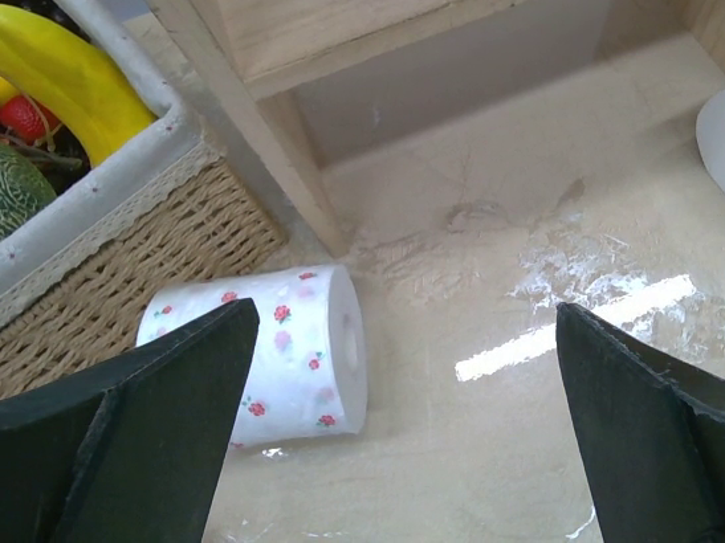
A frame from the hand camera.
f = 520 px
<question>Reading across the image the way English is read, which one comes earlier, the red fruit located at 19,115 or the cream-wrapped roll located at 308,383?</question>
<answer>The red fruit.</answer>
<question>If a printer prints this photo starting from its top edge, which of the red fruit located at 19,115 or the cream-wrapped roll located at 308,383 gets printed first?</question>
<answer>The red fruit.</answer>
<question>If the cream-wrapped roll located at 308,383 were moved to the opposite side of the gripper, would it then be to the left of the gripper from the camera's view?</question>
<answer>No.</answer>
<question>If the gripper closed right now aiming at the red fruit located at 19,115, on which side of the red fruit located at 19,115, from the camera's view, would the gripper close, left or right?</question>
<answer>Right.</answer>
